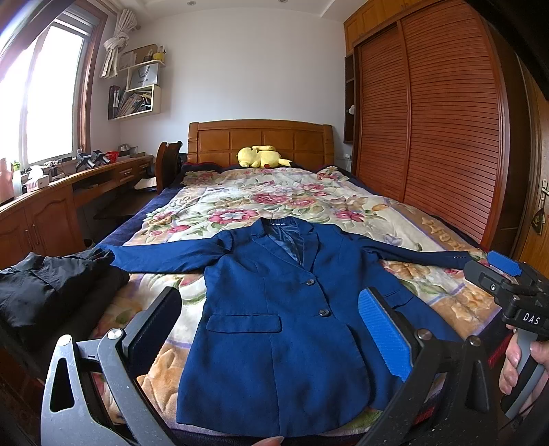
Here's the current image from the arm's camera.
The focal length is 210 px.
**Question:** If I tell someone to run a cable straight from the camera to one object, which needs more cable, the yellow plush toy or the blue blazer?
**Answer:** the yellow plush toy

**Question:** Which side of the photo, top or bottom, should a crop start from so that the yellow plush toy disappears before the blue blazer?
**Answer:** top

